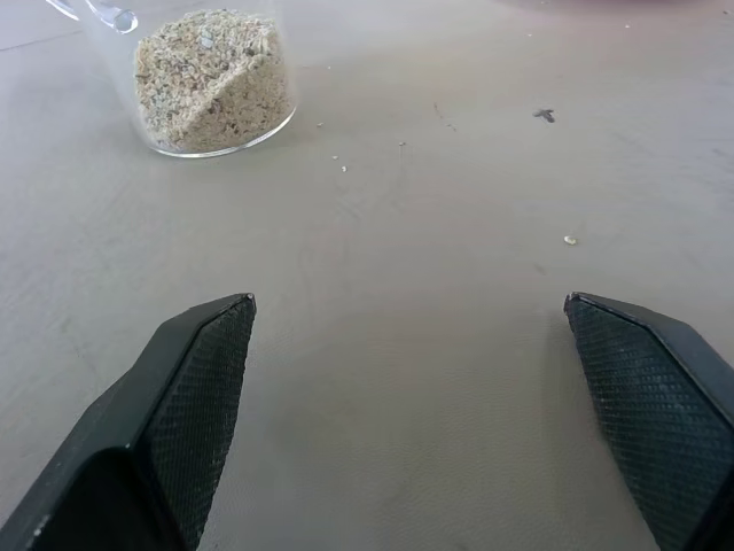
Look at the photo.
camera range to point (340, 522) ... 82 millimeters
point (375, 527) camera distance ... 81 millimeters
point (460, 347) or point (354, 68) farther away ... point (354, 68)
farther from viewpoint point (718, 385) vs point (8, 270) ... point (8, 270)
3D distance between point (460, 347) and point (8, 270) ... 133 millimeters
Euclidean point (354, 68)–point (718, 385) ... 185 millimeters
